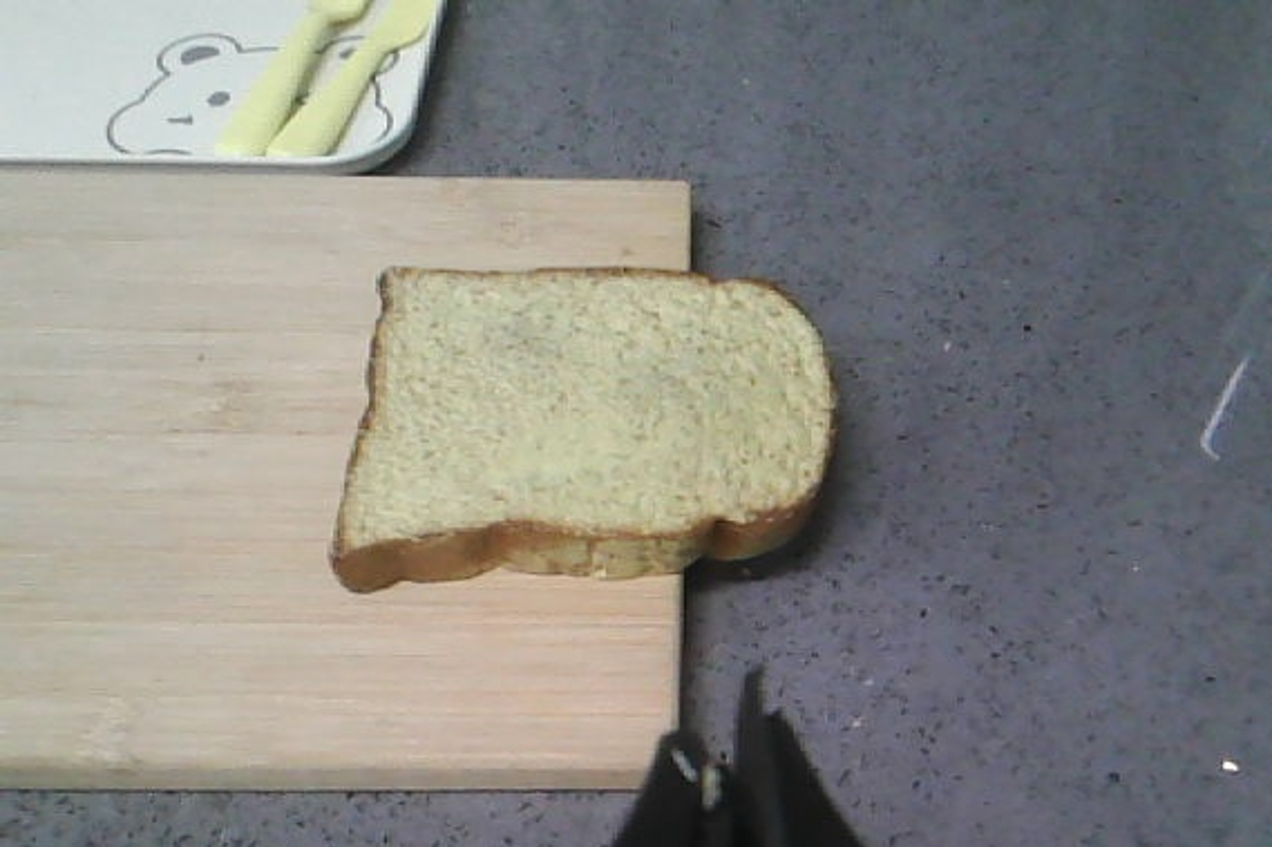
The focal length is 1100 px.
Operator: check: width of the bread < 30 cm? (Y/N)
Robot: Y
Operator: Checking: how far is the cutting board @ (269,470) from the bread @ (584,427) (cm)?
Robot: about 9.6 cm
Operator: How far off is the bread from whoever took this picture (cm)?
Robot: about 32.0 cm
